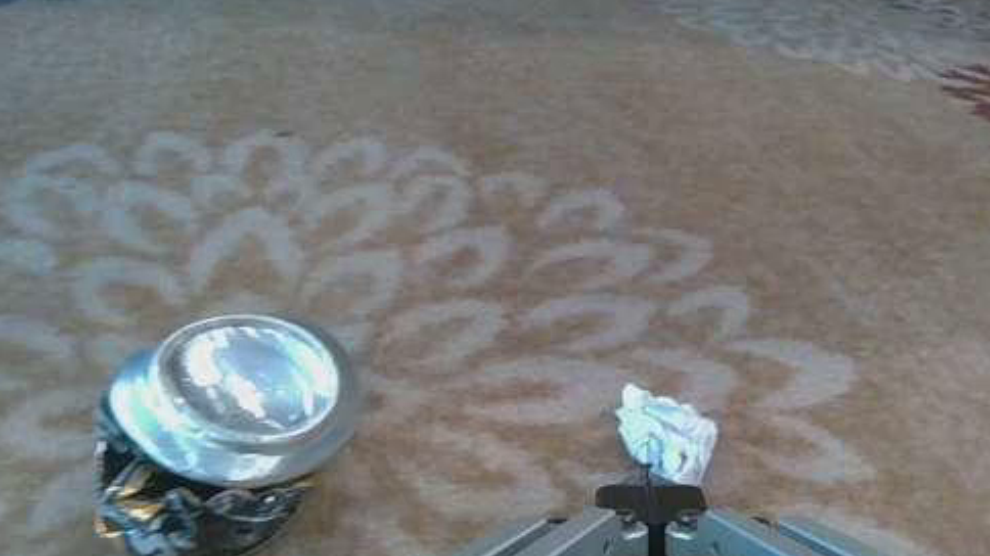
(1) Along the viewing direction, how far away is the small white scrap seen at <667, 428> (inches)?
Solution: 10.7in
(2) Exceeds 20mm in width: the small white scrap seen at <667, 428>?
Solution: Yes
